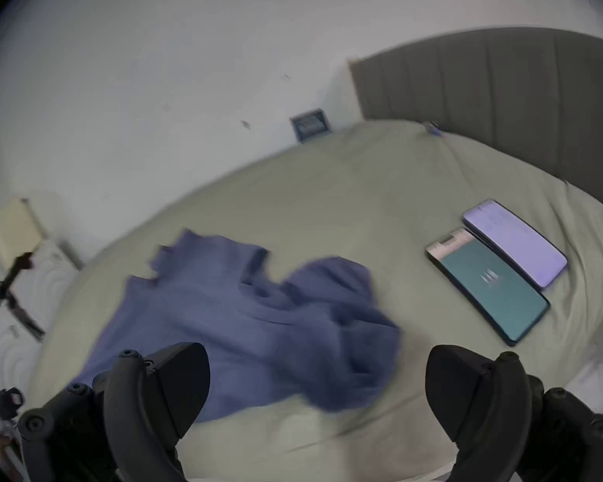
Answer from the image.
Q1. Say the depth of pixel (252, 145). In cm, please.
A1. 106.4 centimetres or so.

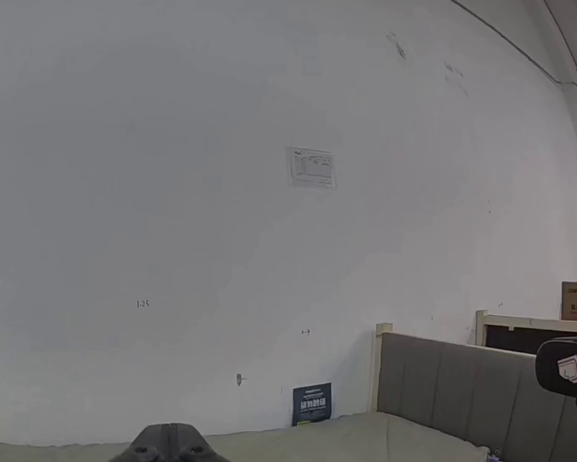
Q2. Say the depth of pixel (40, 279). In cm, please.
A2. 89.6 centimetres or so.

